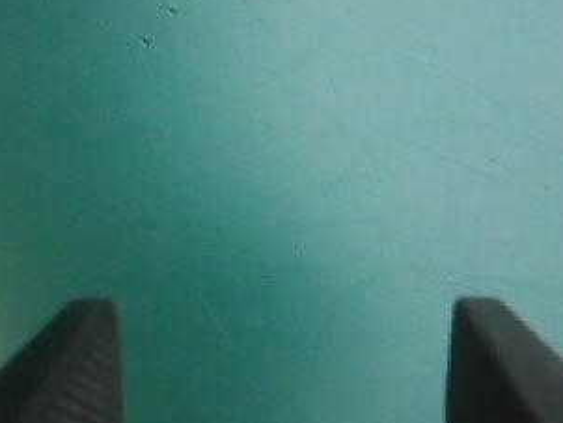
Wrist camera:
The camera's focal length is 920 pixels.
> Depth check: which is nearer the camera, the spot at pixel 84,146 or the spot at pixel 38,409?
spot at pixel 38,409
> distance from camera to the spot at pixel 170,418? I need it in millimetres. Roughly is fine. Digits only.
300
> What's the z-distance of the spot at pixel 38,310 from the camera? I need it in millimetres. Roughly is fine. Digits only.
298
